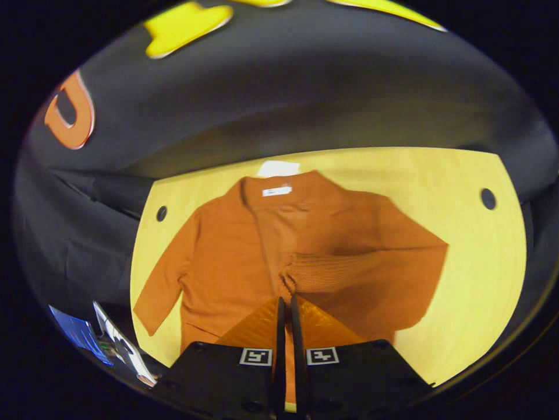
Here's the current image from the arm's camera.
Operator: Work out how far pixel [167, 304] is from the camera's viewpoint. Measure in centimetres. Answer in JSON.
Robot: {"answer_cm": 35.4}
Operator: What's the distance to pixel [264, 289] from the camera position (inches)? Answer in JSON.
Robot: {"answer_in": 11.3}
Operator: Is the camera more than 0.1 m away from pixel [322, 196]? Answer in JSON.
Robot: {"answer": true}
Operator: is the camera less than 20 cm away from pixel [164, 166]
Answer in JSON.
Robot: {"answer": false}
